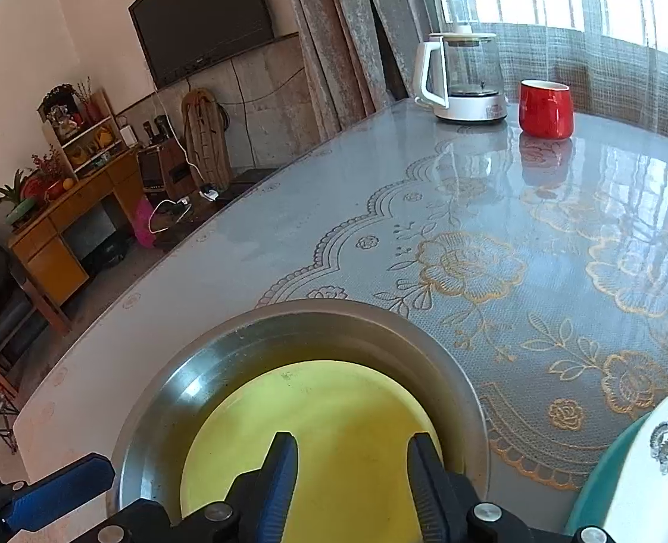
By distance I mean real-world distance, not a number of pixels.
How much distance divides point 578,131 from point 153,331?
690 millimetres

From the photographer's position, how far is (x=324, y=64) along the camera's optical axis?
111.5 cm

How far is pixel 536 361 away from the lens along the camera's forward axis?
192mm

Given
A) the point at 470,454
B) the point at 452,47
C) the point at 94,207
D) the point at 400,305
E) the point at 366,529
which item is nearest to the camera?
the point at 470,454

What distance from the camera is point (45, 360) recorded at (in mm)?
1779

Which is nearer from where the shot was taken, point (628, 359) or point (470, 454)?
point (470, 454)

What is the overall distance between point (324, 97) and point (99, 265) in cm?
218.5

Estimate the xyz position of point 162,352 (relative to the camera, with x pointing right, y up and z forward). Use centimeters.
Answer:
(-14.7, -6.3, 28.3)

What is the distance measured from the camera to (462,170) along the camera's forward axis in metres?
0.422

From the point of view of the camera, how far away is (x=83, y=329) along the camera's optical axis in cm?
188.5

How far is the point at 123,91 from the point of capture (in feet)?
6.762

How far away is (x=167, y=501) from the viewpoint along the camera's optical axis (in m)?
0.145

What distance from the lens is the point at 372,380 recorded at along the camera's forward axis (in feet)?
0.528

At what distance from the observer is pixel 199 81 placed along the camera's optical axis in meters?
1.617

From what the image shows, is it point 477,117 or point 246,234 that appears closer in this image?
point 246,234

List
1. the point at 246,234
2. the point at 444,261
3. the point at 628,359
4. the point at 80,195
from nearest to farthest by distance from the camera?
1. the point at 628,359
2. the point at 444,261
3. the point at 246,234
4. the point at 80,195

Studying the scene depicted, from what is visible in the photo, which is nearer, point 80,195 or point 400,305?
point 400,305

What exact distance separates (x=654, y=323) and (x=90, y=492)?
35.4 centimetres

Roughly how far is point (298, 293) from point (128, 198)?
8.383 feet

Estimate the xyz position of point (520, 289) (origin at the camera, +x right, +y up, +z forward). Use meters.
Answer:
(0.135, -0.009, 0.243)

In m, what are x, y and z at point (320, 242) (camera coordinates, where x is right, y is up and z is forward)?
(-0.013, 0.028, 0.352)

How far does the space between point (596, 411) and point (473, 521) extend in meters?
0.149

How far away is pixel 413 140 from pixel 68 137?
110.29 inches
